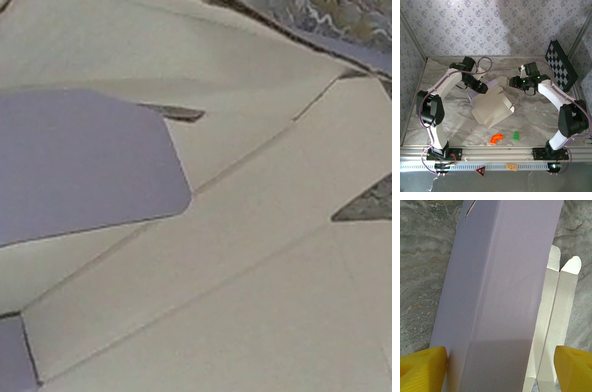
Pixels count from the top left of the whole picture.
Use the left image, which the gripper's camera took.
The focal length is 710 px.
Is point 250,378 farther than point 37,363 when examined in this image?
No

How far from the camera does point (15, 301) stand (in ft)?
1.174

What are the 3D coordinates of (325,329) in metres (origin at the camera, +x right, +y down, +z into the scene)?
(0.048, 0.049, 0.258)

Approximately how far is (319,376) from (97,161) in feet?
0.427

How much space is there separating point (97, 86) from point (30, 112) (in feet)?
0.062

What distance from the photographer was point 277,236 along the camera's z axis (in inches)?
10.79

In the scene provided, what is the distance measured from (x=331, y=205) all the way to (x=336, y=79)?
46 millimetres

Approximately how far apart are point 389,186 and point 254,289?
0.234 ft

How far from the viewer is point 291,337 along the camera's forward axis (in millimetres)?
269

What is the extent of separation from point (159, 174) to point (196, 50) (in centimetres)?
3.4

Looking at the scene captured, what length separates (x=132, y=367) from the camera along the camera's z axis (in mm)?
327

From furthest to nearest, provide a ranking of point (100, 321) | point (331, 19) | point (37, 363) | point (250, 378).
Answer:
point (37, 363), point (100, 321), point (250, 378), point (331, 19)

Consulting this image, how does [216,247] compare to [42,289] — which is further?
[42,289]

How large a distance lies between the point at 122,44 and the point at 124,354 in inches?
7.76

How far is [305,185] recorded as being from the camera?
266mm

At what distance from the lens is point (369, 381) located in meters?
0.245

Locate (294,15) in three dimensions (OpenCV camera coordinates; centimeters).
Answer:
(3.8, -6.9, 27.1)

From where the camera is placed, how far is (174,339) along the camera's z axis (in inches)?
12.21

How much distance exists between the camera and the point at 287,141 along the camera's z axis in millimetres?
272

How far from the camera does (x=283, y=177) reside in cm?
27.3

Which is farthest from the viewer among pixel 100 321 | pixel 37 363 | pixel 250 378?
pixel 37 363

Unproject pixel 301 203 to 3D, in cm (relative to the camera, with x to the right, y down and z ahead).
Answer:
(4.0, 0.3, 26.7)
